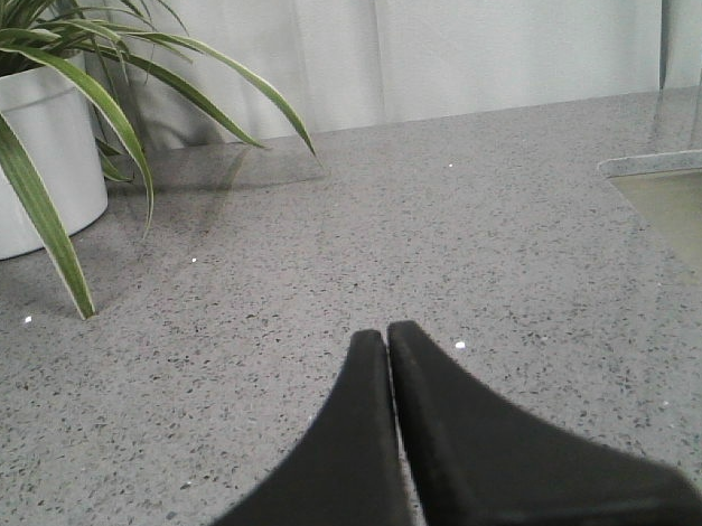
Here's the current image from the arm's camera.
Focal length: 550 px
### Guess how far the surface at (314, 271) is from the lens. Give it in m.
Approximately 0.323 m.

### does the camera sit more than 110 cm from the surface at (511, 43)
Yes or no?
No.

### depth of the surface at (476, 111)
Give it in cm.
Approximately 58.8 cm.

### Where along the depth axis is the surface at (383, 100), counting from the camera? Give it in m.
Approximately 0.593 m.

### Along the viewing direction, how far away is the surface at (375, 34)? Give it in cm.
Approximately 56.2 cm.

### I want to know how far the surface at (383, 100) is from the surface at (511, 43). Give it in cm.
Approximately 13.8 cm.

